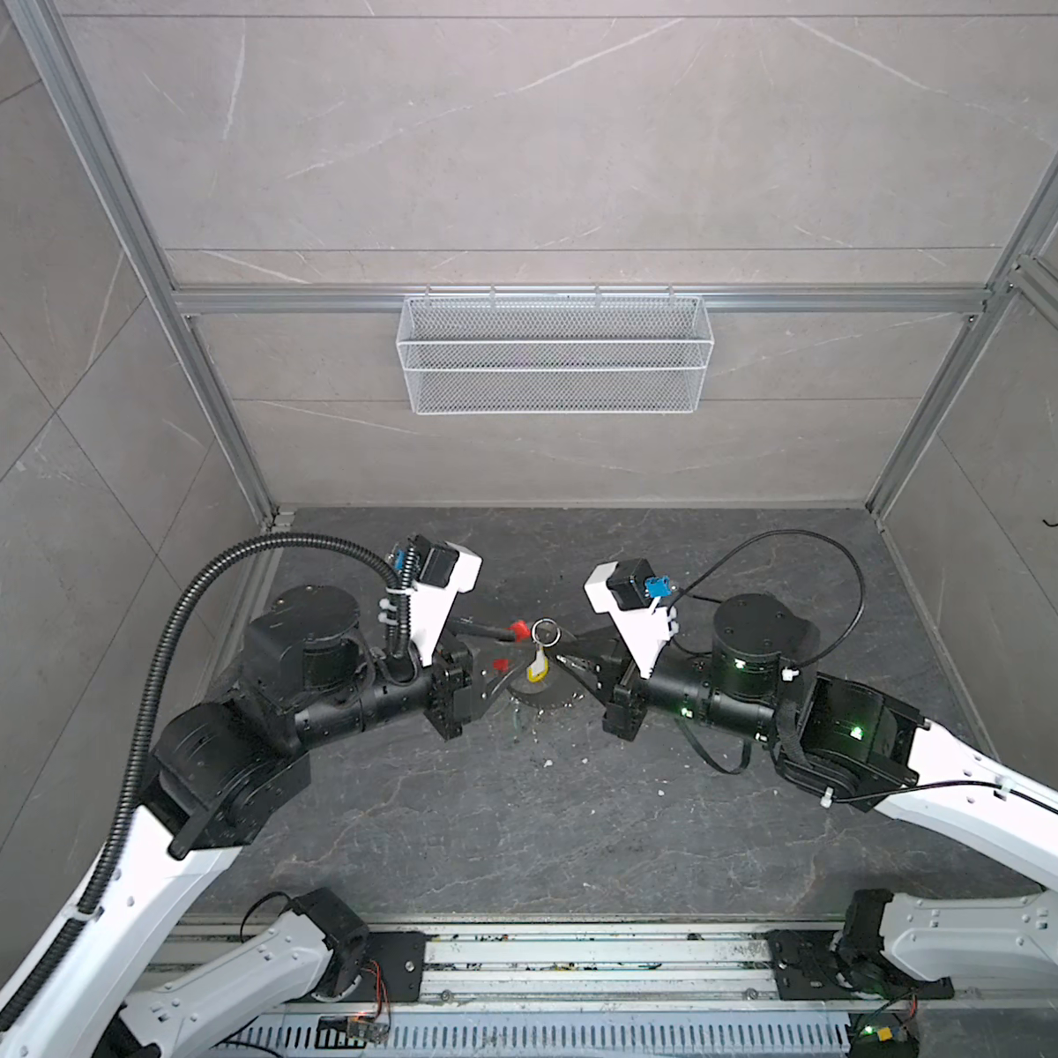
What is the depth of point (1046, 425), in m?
0.87
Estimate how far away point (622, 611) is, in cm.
49.9
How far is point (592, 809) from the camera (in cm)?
87.1
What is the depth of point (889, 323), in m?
0.98
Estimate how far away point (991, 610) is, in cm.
98.9
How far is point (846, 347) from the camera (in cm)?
100.9
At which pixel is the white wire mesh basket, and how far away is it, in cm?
(644, 361), 90.0 cm
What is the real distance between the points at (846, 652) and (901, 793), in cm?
64.1
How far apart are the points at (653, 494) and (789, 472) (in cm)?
25.4
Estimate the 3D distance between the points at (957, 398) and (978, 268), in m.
0.21
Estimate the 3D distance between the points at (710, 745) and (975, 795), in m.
0.51
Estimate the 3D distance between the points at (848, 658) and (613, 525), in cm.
45.8
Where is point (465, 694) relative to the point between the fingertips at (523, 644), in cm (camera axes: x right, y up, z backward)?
-4.2, -2.9, 7.0
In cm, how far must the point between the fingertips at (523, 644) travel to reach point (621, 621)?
10.5
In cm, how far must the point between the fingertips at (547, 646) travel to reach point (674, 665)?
12.3
